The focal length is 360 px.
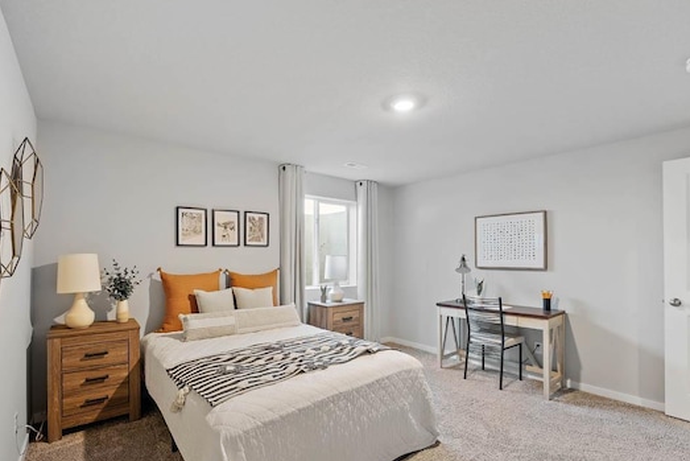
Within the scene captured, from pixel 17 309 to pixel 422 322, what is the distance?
4.46 metres

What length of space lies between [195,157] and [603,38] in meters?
3.22

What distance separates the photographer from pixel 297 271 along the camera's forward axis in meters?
4.24

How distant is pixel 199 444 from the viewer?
1700 millimetres

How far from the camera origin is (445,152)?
3862 mm

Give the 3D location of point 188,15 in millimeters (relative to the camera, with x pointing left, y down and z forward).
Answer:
(719, -971, 1636)

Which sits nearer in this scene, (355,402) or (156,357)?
(355,402)

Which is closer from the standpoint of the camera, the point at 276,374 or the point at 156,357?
the point at 276,374

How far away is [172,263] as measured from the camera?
3344mm

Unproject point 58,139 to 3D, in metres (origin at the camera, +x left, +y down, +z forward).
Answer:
(2.34, -0.74, 2.79)

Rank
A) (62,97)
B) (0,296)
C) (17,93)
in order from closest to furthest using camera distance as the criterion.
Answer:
(0,296), (17,93), (62,97)

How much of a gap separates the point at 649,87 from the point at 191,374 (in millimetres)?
3371

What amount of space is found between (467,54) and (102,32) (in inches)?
73.2

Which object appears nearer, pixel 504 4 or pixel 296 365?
pixel 504 4

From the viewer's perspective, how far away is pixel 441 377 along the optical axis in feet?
13.0

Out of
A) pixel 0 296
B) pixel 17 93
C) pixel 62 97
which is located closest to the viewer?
pixel 0 296

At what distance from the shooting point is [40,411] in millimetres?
2551

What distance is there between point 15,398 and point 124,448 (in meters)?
0.75

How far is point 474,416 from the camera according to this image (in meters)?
2.99

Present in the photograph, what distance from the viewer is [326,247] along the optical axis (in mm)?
5063

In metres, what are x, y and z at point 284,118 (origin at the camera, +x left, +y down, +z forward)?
(0.49, -0.87, 2.84)

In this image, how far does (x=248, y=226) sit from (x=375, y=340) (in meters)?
2.51

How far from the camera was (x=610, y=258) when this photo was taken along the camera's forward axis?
3635mm
